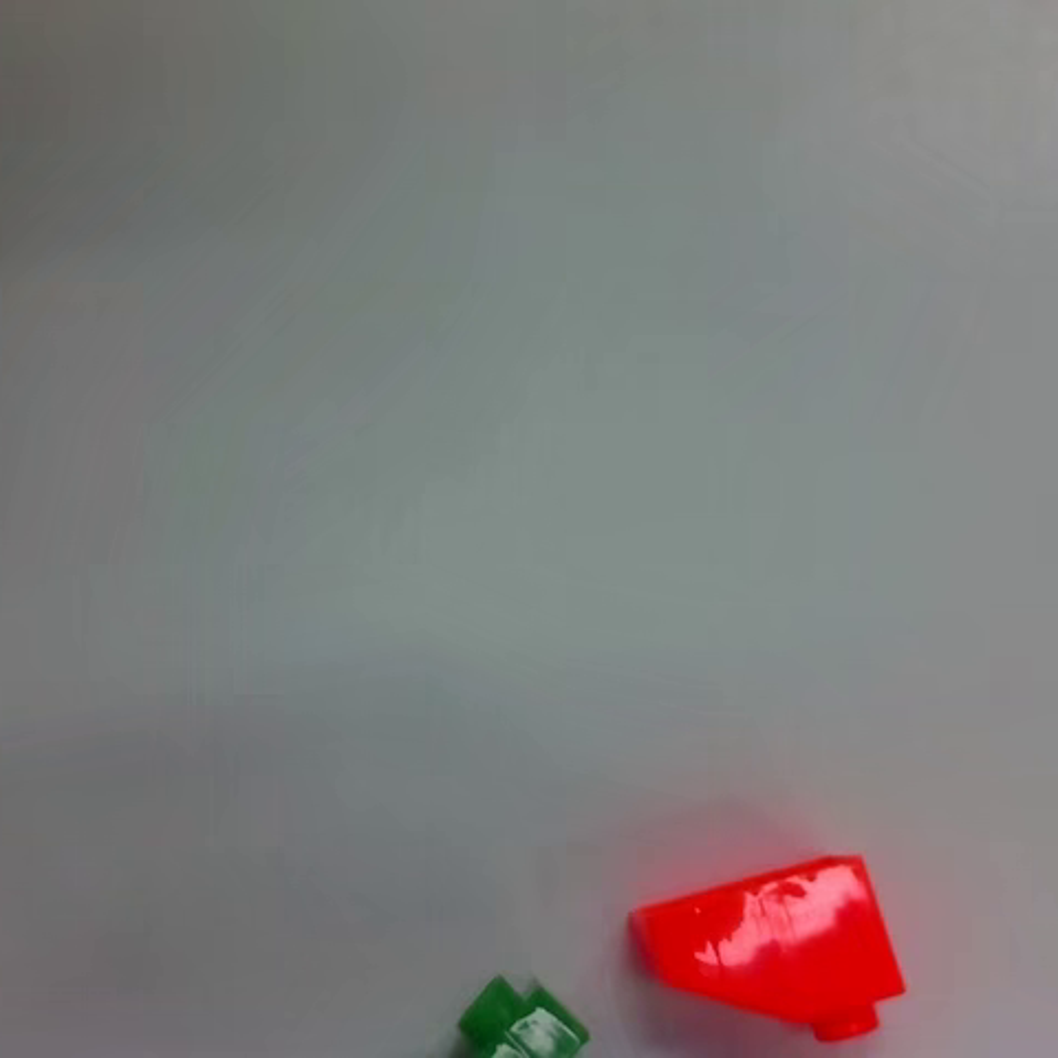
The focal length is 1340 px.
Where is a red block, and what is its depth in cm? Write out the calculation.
Position in the image: (765, 942)
Edge pixels: (679, 989), (889, 932)
Size in pixels = sqrt((889 - 679)^2 + (989 - 932)^2) = 218 px
True size ≈ 2.9 cm
Depth = focal length * true size / size in pixels = 1340 * 2.9 / 218 = 17.8 cm
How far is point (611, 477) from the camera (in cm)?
21.2
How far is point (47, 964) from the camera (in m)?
0.198
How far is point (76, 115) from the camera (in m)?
0.230
